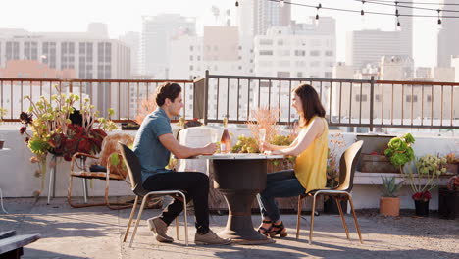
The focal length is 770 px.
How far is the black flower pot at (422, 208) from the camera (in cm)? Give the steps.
Opposite edges: (421, 200), (421, 216)
True size ≈ 18.5 cm
Size in pixels = 216 - 200 = 16 px
Depth = focal length · true size / size in pixels = 770 · 18.5 / 16 = 890.3 cm
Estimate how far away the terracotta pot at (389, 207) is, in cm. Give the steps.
Opposite edges: (379, 206), (400, 206)
True size ≈ 23.6 cm
Size in pixels = 400 - 379 = 21 px
Depth = focal length · true size / size in pixels = 770 · 23.6 / 21 = 865.3 cm
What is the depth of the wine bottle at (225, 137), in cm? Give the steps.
Opposite edges: (225, 117), (225, 153)
True size ≈ 29.6 cm
Size in pixels = 153 - 117 = 36 px
Depth = focal length · true size / size in pixels = 770 · 29.6 / 36 = 633.1 cm
